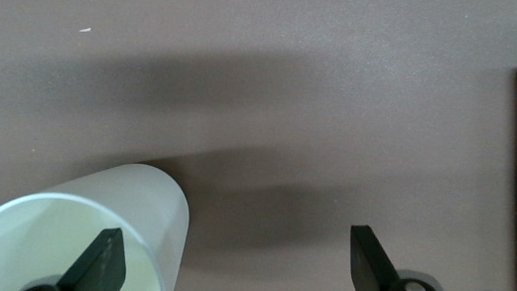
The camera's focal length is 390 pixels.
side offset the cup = 8.8cm to the left.
